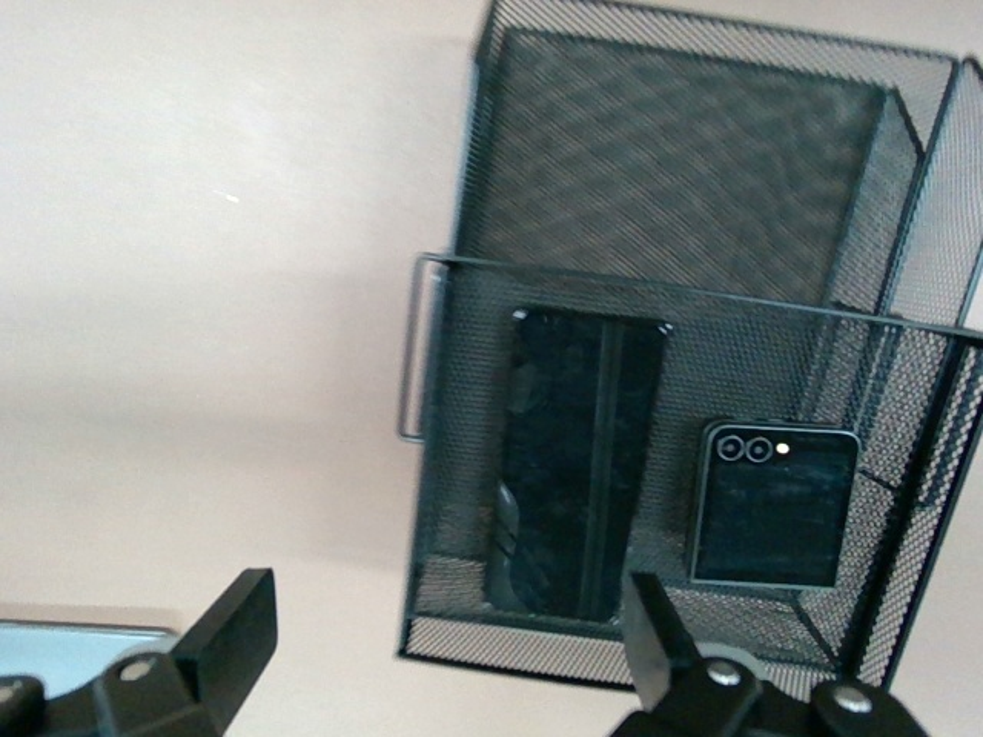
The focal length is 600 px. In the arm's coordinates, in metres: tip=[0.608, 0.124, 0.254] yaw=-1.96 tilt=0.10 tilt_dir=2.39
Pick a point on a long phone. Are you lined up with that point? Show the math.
Long phone: pixel (578, 462)
Spot straight below the gripper: (479, 440)
Gap right in the picture ~ 0.047 m
Gap up in the picture ~ -0.009 m
Picture right, in the arm's axes = (cos(yaw), sin(yaw)) = (cos(-1.96), sin(-1.96)) = (-0.379, -0.925)
Picture up, in the arm's axes = (-sin(yaw), cos(yaw)) = (0.925, -0.379)
Move = gap right * picture right + gap up * picture up = 0.047 * (-0.379, -0.925) + (-0.009) * (0.925, -0.379) = (-0.026, -0.040) m
Target = tip + move = (0.608, 0.124) + (-0.026, -0.040) = (0.582, 0.084) m
Distance to move = sqrt((-0.026)**2 + (-0.040)**2) = 0.048 m
Lined up (within 0.02 m)? 0.048 >= 0.02, so no
